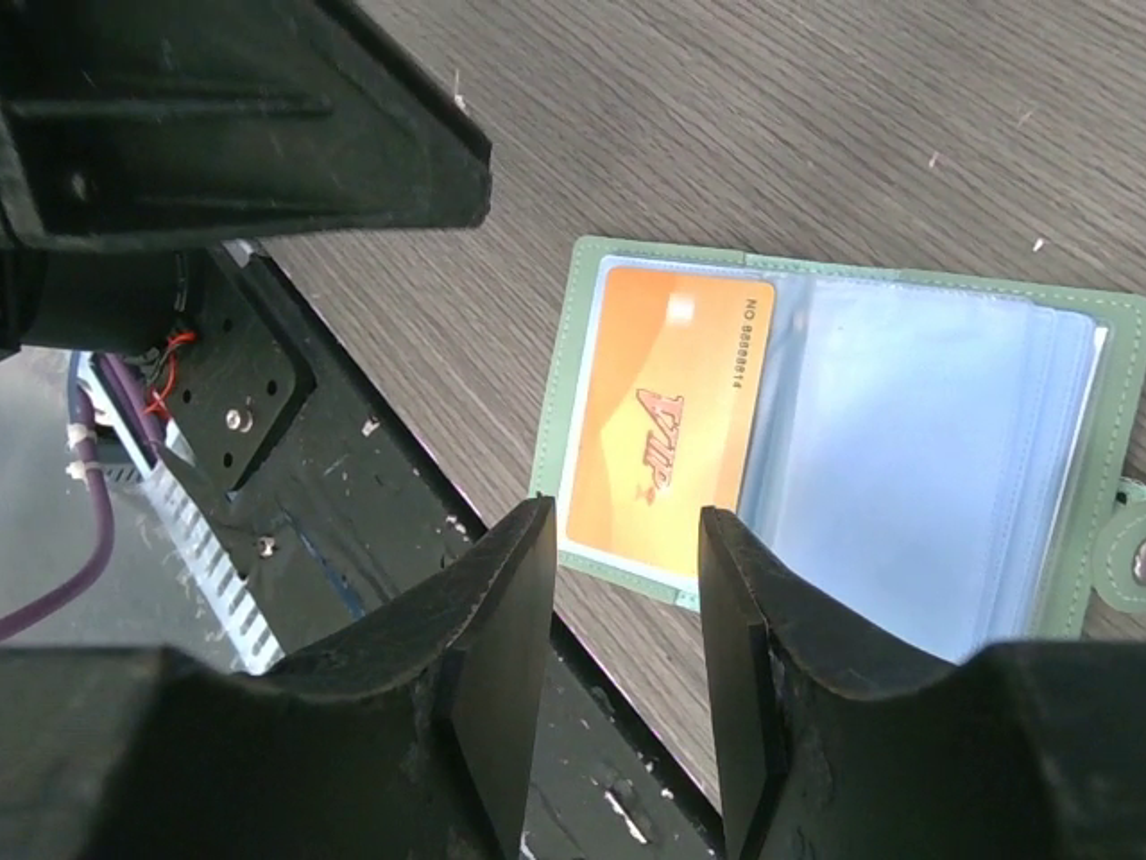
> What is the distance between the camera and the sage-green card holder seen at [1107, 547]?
17.7 centimeters
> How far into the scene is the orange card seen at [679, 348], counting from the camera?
22.6 centimeters
